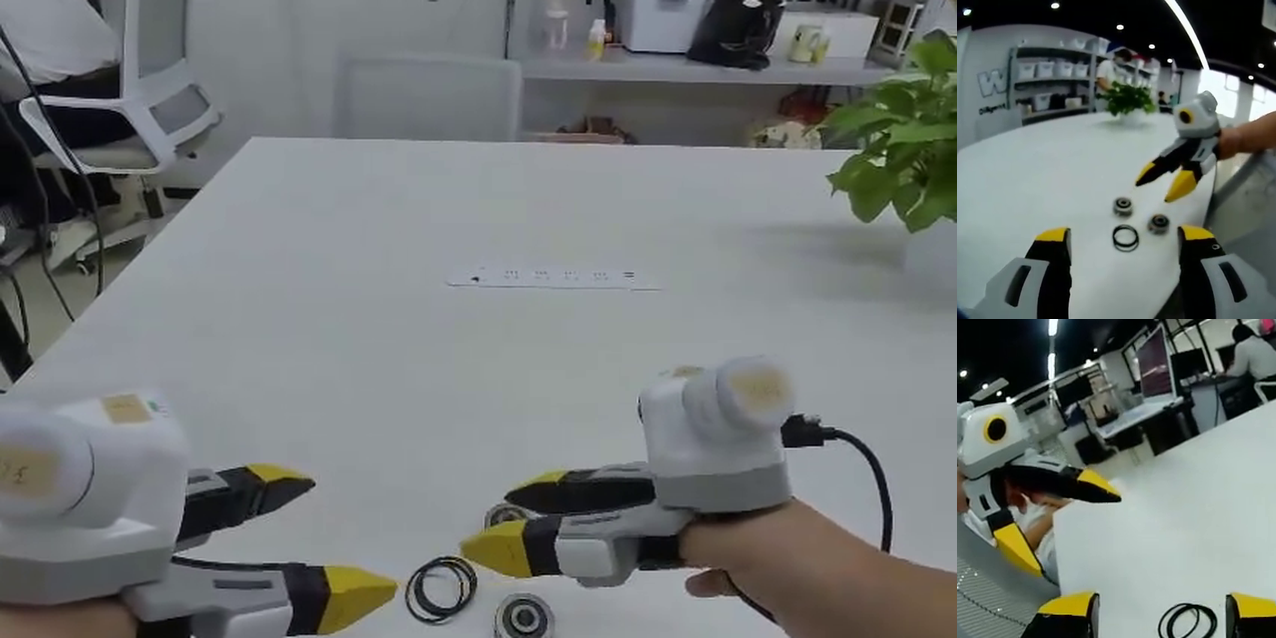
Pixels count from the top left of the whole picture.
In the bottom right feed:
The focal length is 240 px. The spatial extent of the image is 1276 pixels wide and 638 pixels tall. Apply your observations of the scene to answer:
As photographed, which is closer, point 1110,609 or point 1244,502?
point 1110,609

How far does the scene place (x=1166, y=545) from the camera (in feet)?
0.973

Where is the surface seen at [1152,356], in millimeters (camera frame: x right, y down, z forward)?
(107, -407, 701)

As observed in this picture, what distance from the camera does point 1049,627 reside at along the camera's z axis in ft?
0.247

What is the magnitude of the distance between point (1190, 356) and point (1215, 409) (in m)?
0.830

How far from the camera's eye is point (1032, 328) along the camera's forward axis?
280.7cm

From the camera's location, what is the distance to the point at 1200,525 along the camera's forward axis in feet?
0.982

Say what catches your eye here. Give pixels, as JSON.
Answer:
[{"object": "rings", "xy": [1187, 624]}]

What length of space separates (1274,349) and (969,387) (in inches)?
181.16

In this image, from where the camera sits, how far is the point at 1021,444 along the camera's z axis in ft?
0.815

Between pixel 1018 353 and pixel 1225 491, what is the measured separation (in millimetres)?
4127

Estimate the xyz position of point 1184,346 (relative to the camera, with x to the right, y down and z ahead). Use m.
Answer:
(1.121, -2.402, 3.641)

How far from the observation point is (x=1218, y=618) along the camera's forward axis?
0.557ft

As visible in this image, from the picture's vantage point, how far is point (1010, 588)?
25.7 cm

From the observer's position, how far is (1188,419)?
2.588 ft

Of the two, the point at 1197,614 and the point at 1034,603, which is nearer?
the point at 1197,614

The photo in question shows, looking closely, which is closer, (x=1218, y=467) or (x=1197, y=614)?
(x=1197, y=614)

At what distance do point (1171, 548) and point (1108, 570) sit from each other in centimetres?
8.9
